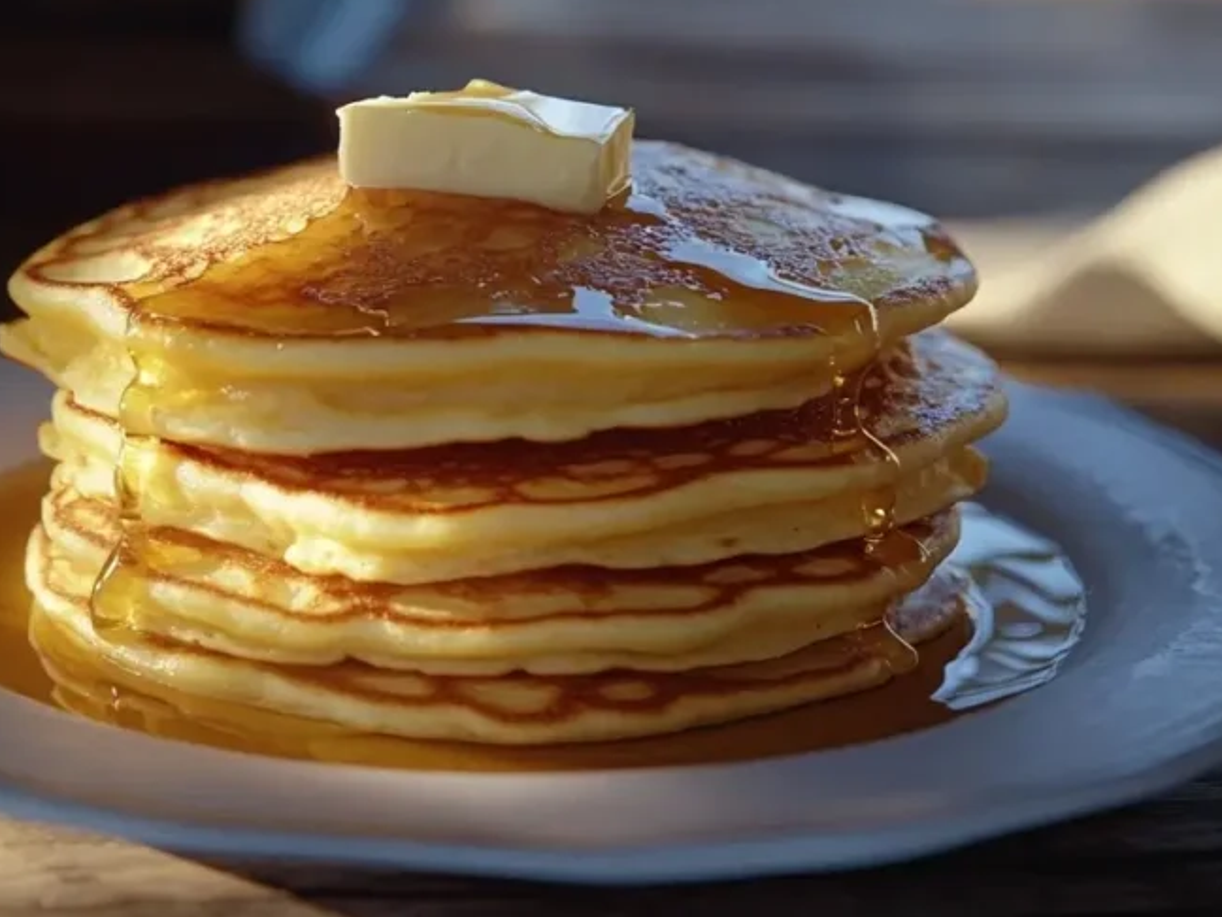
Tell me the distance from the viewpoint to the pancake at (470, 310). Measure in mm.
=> 499 mm, roughly.
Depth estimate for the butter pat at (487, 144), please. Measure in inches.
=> Looks like 20.9 in.
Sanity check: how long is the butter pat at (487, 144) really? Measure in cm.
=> It measures roughly 4.4 cm.
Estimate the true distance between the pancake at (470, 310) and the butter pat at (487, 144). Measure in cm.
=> It's about 4.1 cm.
